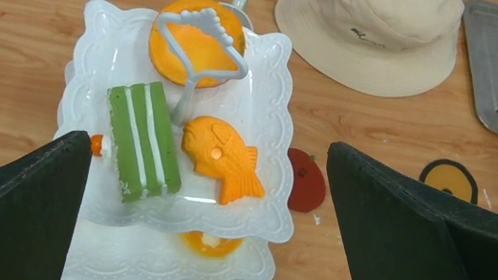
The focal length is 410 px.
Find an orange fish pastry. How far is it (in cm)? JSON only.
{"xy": [224, 159], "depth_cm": 24.9}
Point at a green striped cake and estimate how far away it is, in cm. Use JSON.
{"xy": [139, 110], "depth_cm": 23.8}
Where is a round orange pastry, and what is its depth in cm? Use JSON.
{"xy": [206, 53], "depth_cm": 25.7}
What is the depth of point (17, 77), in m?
0.536
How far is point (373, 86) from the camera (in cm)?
60.8
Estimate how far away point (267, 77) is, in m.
0.289
